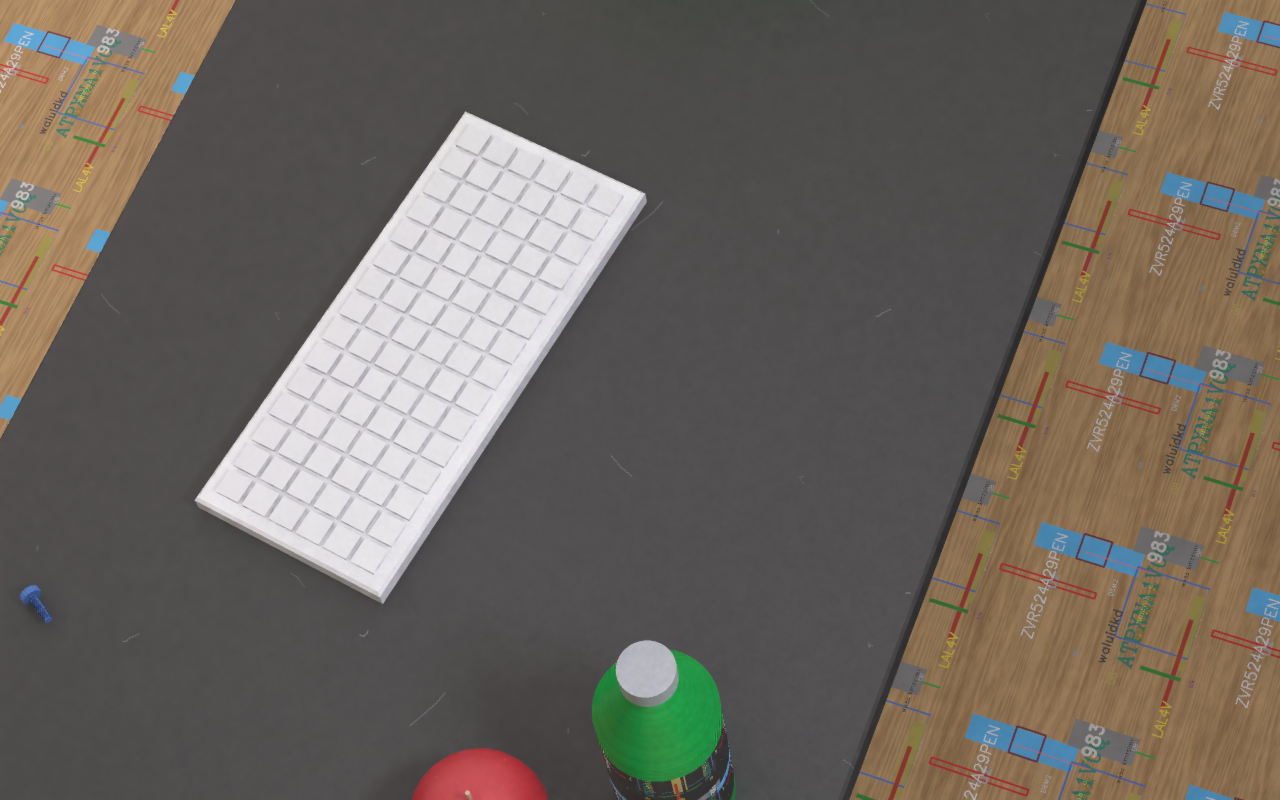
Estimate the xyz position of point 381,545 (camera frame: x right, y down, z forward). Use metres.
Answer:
(-0.148, 0.084, 1.591)

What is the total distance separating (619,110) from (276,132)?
217 mm

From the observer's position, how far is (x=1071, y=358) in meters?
2.395

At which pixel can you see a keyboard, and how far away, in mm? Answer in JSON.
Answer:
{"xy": [421, 356], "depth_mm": 1645}

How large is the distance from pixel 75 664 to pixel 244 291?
0.835 ft

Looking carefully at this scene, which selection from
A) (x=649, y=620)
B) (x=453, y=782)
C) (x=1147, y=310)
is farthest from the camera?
(x=1147, y=310)

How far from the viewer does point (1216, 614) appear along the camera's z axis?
2277mm

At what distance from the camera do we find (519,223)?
5.502 feet

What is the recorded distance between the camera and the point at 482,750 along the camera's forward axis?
1.485m

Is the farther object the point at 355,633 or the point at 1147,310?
the point at 1147,310

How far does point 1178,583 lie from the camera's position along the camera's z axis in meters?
2.292

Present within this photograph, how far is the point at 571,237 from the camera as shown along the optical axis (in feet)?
5.476

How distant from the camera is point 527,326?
164.4 cm

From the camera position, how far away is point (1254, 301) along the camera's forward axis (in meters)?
2.404

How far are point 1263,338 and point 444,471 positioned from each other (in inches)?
40.08

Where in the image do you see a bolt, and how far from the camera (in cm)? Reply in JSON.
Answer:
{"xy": [33, 599], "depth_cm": 160.3}

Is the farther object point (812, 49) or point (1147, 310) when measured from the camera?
point (1147, 310)

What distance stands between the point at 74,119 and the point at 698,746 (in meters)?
1.403

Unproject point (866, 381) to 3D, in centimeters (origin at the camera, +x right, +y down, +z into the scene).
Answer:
(13.3, -1.1, 162.6)
